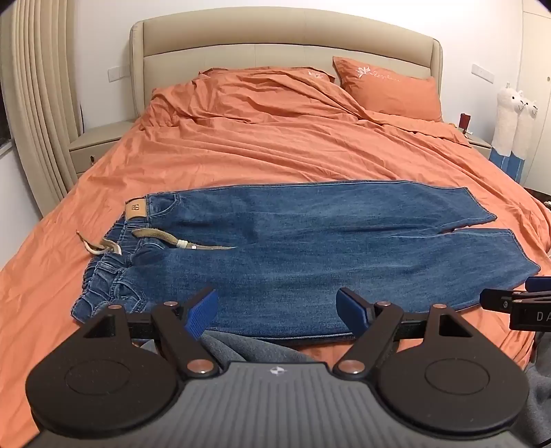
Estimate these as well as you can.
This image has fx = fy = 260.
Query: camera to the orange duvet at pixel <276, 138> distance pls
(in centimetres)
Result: around 81.1 cm
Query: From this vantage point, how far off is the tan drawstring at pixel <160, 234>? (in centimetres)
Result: around 39.1 cm
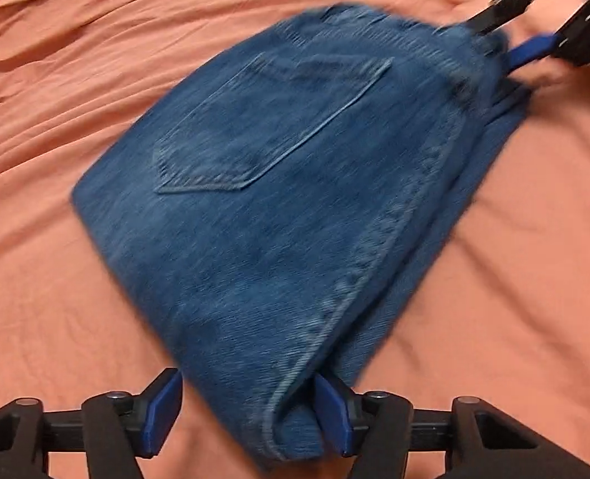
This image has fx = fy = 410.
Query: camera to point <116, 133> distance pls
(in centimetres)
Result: around 37.4 cm
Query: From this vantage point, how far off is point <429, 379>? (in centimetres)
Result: around 15.6 cm
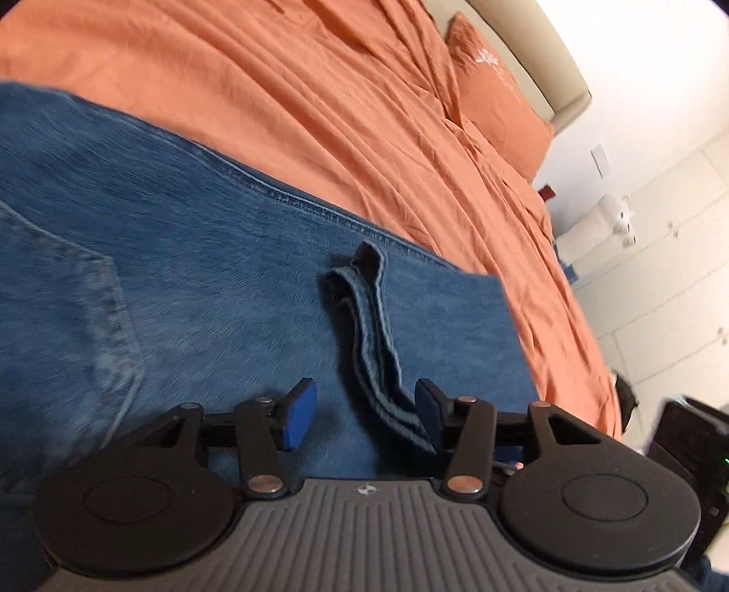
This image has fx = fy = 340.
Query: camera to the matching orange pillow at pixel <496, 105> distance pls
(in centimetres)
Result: around 92.1 cm
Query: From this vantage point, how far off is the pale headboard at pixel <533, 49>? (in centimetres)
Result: around 92.6 cm
